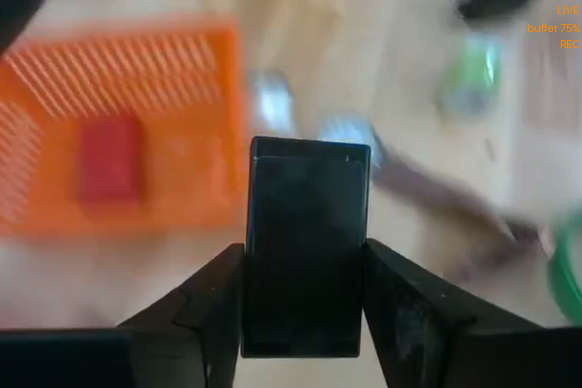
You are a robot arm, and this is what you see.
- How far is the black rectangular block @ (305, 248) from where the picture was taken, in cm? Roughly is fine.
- 10 cm
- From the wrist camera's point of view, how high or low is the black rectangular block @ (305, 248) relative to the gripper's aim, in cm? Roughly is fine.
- up by 1 cm
